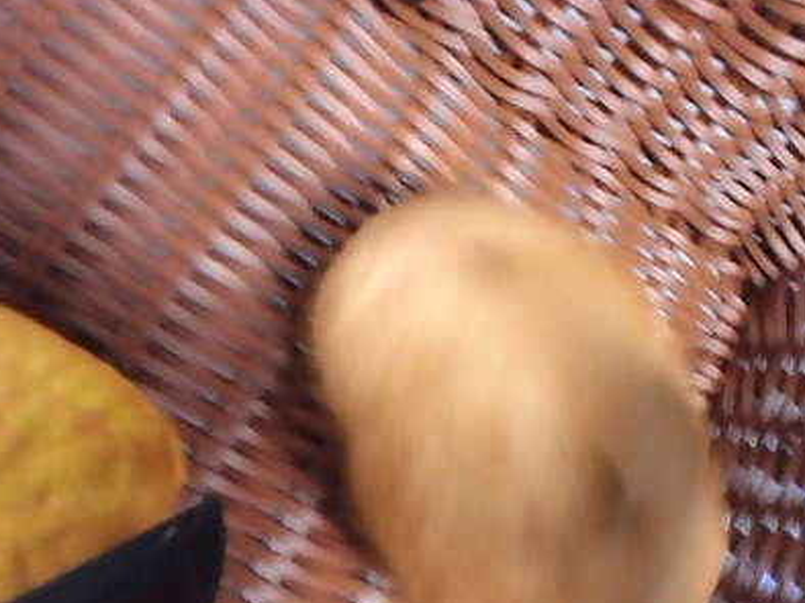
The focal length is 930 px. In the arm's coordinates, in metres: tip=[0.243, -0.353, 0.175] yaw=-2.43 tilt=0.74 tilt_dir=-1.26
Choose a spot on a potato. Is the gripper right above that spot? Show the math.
Potato: pixel (522, 452)
Spot straight below the gripper: (435, 559)
Error right in the picture ≈ 0.014 m
Error up in the picture ≈ 0.021 m
Picture right, in the arm's axes = (cos(yaw), sin(yaw)) = (cos(-2.43), sin(-2.43)) = (-0.757, -0.653)
Picture up, in the arm's axes = (-sin(yaw), cos(yaw)) = (0.653, -0.757)
Move = error right · picture right + error up · picture up = 0.014 · (-0.757, -0.653) + 0.021 · (0.653, -0.757) = (0.003, -0.025) m
Goal = tip + move = (0.243, -0.353) + (0.003, -0.025) = (0.246, -0.378) m
Distance to move = √(0.003² + (-0.025)²) = 0.025 m
Lined up (within 0.02 m)? 0.025 ≥ 0.02, so no
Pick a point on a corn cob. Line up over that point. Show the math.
Corn cob: pixel (3, 440)
Spot straight below the gripper: (435, 559)
Error right in the picture ≈ -0.079 m
Error up in the picture ≈ 0.019 m
Picture right, in the arm's axes = (cos(yaw), sin(yaw)) = (cos(-2.43), sin(-2.43)) = (-0.757, -0.653)
Picture up, in the arm's axes = (-sin(yaw), cos(yaw)) = (0.653, -0.757)
Move = error right · picture right + error up · picture up = -0.079 · (-0.757, -0.653) + 0.019 · (0.653, -0.757) = (0.072, 0.037) m
Goal = tip + move = (0.243, -0.353) + (0.072, 0.037) = (0.315, -0.316) m
Distance to move = √(0.072² + 0.037²) = 0.081 m
Lined up before the move (within 0.02 m)? 0.081 ≥ 0.02, so no
